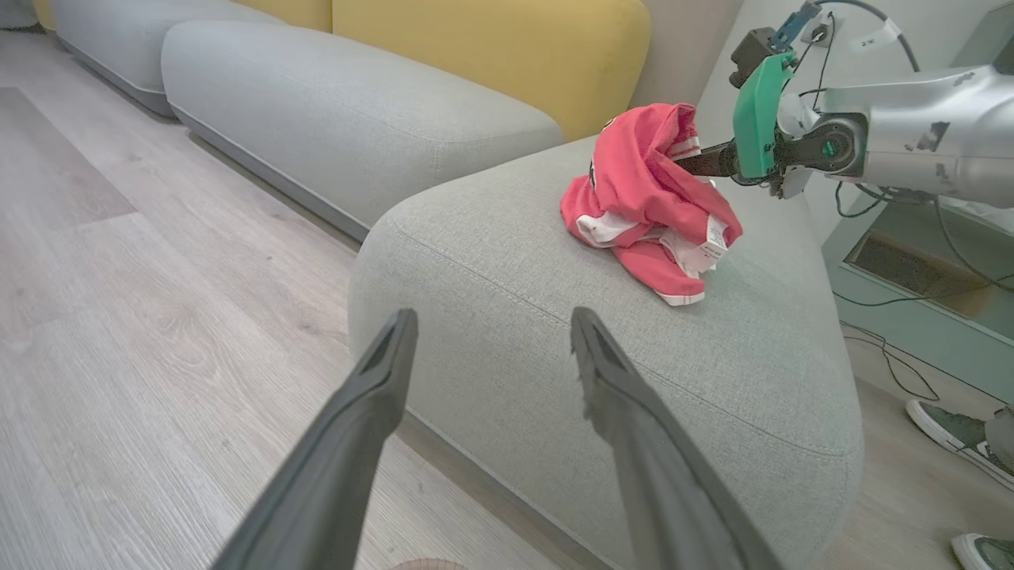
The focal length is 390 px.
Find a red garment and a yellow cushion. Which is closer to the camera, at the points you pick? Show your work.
Red garment: pixel (638, 208), depth ≈ 36.4 cm
Yellow cushion: pixel (554, 52), depth ≈ 105.8 cm
Compare the depths: 36.4 < 105.8
Answer: red garment
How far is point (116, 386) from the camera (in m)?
0.535
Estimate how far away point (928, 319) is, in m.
1.062
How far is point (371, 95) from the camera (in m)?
0.791
